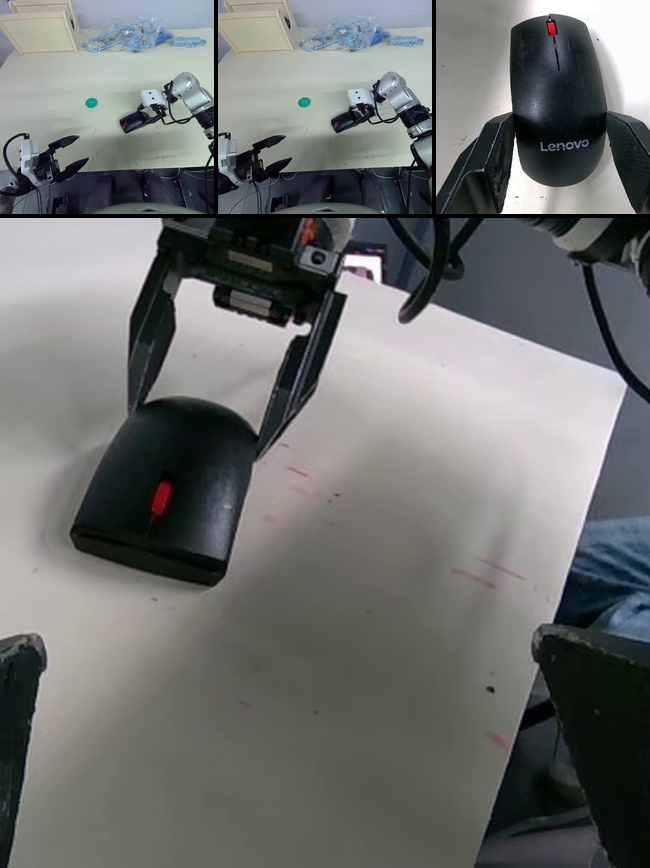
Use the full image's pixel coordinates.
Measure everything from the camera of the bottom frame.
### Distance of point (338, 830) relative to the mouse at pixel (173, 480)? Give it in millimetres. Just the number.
146

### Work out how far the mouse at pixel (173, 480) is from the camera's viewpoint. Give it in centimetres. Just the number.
27.6

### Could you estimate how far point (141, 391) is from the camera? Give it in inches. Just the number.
12.7

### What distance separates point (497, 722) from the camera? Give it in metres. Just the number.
0.249

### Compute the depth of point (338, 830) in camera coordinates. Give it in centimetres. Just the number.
18.8

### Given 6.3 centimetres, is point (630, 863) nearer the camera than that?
nope

